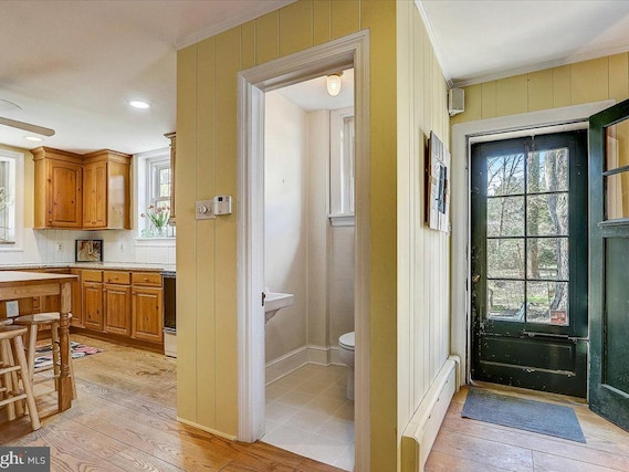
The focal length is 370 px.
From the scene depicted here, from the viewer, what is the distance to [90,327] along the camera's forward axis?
4609 millimetres

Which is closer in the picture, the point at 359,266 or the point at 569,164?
the point at 359,266

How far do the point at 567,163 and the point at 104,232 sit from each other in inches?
220

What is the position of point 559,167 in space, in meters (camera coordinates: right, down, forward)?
(1.82, -0.51, 2.65)

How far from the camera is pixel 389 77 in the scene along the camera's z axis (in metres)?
1.58

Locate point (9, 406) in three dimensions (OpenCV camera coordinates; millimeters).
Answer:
(-1929, 1079, 2387)

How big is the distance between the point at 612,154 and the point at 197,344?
290 cm

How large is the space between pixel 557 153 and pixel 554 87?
47 cm

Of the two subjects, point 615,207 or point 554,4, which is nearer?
point 554,4

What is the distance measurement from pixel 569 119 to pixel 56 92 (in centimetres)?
391

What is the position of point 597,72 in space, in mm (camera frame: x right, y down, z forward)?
(1889, -1091, 2374)

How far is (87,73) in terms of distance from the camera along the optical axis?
2.71 m

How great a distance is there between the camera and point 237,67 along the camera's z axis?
2066 mm

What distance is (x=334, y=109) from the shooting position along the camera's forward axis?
343 cm

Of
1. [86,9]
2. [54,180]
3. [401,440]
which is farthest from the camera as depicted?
[54,180]

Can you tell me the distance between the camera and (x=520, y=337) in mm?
2763

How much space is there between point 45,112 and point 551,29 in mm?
4134

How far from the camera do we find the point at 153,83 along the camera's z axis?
288cm

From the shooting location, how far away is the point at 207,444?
2.03 m

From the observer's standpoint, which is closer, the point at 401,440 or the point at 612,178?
the point at 401,440

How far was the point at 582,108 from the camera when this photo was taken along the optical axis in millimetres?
2402

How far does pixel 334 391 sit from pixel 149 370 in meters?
1.76

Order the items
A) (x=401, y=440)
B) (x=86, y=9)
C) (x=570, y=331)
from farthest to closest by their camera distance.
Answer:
(x=570, y=331) > (x=86, y=9) > (x=401, y=440)
